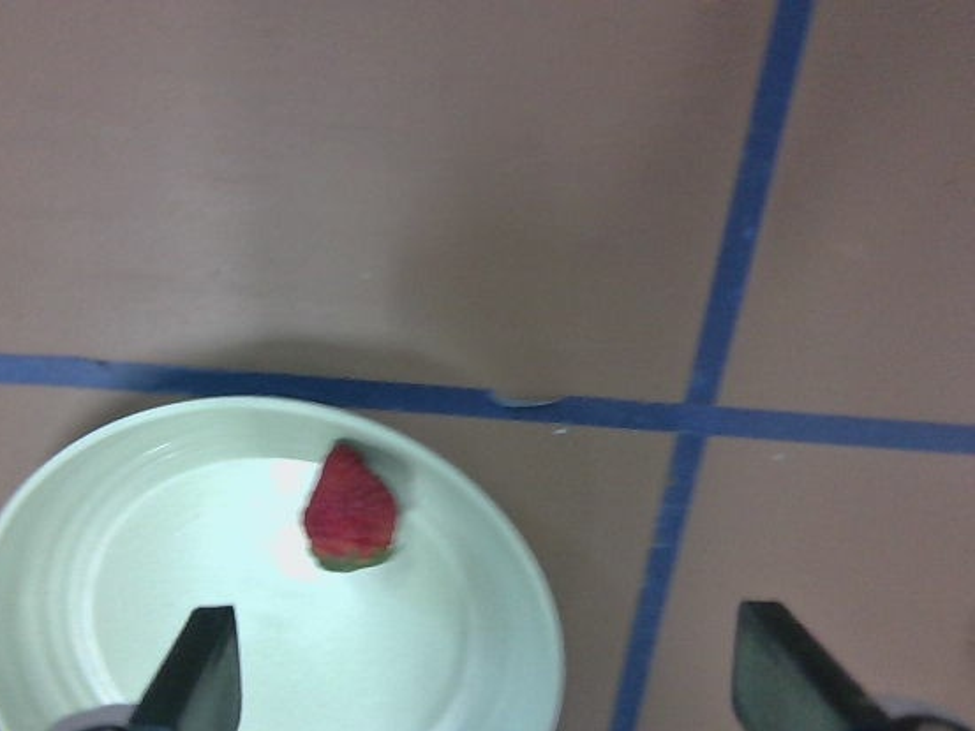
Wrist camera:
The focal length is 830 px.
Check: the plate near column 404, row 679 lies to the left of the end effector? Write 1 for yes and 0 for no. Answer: 1
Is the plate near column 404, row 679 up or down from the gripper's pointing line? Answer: The gripper should go down.
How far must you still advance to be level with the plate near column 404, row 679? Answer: Looks like 12 cm.
